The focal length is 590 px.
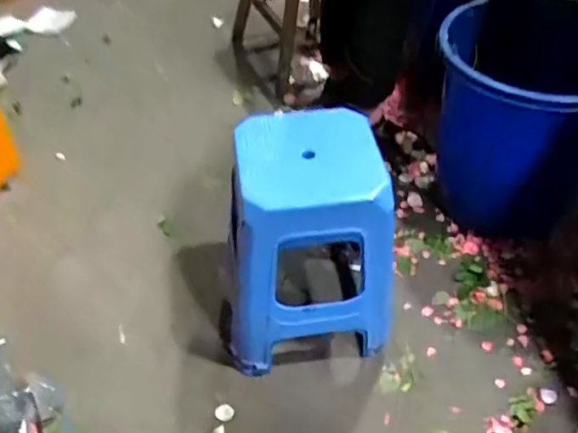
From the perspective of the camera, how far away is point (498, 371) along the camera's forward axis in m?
1.47

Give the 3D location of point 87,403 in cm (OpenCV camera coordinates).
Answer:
(-41.7, 38.9, 121.5)

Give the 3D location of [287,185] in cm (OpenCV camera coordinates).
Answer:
(-0.3, -6.8, 127.6)

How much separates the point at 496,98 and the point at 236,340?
34.41 inches

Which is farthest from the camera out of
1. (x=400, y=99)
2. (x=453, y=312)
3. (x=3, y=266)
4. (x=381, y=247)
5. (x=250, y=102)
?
(x=250, y=102)

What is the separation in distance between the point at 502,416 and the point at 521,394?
0.09m

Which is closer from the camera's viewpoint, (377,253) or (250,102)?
(377,253)

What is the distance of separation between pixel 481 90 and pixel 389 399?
2.652ft

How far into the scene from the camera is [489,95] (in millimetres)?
1504

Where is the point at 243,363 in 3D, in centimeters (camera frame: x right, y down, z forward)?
(-11.1, 35.9, 142.4)

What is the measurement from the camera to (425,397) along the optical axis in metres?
1.40

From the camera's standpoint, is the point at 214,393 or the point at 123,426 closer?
the point at 123,426

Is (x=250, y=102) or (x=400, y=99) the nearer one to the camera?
(x=400, y=99)

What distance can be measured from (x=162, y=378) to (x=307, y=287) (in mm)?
673

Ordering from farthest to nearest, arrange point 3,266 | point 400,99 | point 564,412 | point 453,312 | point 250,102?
point 250,102, point 400,99, point 3,266, point 453,312, point 564,412

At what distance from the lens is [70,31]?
2.65m

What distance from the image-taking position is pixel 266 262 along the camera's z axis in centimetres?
121.9

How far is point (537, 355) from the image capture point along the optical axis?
4.969 ft

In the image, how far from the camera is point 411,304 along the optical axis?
1.61 metres

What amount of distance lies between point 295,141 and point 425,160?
3.299 feet

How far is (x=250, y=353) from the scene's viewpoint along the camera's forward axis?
4.599ft

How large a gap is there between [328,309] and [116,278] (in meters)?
0.64

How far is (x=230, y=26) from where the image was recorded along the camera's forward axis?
2.52 metres
